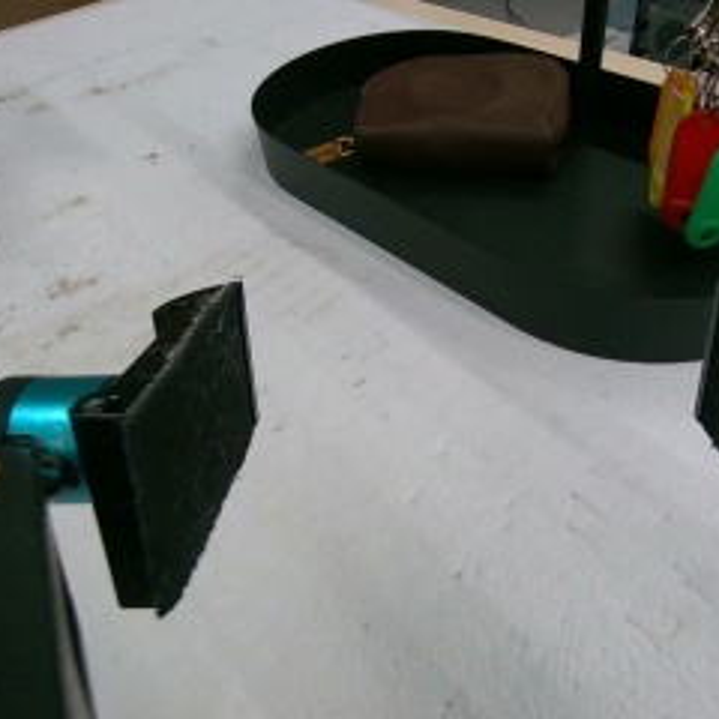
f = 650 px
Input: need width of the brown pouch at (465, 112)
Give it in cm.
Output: 10.4 cm
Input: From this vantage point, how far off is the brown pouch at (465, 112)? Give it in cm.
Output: 31.5 cm
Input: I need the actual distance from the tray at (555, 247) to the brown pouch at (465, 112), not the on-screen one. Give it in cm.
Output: 8.8 cm
